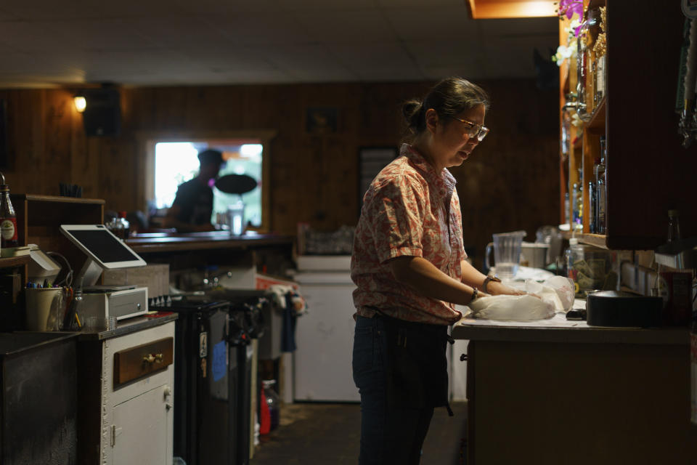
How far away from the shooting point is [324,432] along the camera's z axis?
4352 millimetres

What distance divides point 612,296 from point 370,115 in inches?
213

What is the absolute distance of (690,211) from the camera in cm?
160

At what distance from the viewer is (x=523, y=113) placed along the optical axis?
6.74m

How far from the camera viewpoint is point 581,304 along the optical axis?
2488mm

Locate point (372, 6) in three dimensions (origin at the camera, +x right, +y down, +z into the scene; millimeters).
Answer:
(152, -1457, 4562)

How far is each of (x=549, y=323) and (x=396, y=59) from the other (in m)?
4.52

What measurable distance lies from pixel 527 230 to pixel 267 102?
285 centimetres

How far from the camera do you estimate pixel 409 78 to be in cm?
680

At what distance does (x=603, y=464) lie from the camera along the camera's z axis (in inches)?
67.2

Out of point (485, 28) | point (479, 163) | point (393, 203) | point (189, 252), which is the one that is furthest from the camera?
point (479, 163)

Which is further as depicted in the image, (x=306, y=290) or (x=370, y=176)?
(x=370, y=176)

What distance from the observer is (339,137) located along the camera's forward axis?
23.0ft

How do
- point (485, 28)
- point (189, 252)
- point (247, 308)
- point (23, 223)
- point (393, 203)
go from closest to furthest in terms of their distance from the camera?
1. point (393, 203)
2. point (23, 223)
3. point (247, 308)
4. point (189, 252)
5. point (485, 28)

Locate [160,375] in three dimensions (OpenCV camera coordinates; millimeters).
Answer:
(-700, 533, 2633)

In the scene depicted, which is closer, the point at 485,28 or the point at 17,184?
the point at 485,28

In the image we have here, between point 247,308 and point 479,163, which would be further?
point 479,163

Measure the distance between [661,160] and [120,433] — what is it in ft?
6.06

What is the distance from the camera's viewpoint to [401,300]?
178cm

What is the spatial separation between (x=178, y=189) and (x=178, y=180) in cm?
191

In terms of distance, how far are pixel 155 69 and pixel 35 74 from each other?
120cm

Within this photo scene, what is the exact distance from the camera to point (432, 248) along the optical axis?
5.90 feet

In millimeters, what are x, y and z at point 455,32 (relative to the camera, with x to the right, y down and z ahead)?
(786, -1468, 5199)
